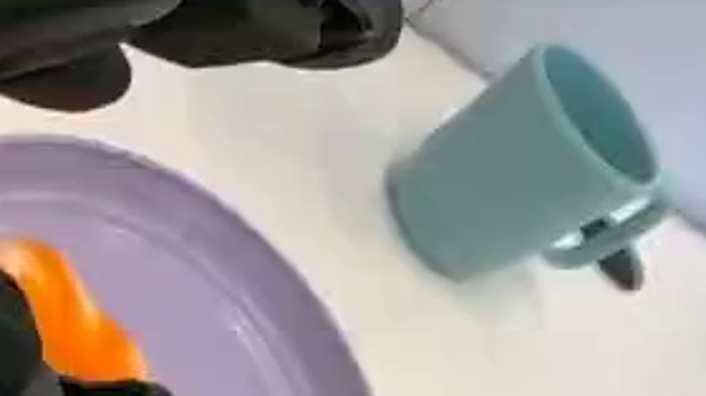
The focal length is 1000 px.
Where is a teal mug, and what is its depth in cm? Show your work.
Pixel: (545, 160)
Edges: (435, 268), (629, 107)
Size in pixels = sqrt((629 - 435)^2 + (268 - 107)^2) = 252 px
Actual size: about 11.1 cm
Distance = focal length * actual size / size in pixels = 1000 * 11.1 / 252 = 44.0 cm
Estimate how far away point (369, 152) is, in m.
0.479
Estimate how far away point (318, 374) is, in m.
0.353
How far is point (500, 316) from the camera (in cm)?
47.9
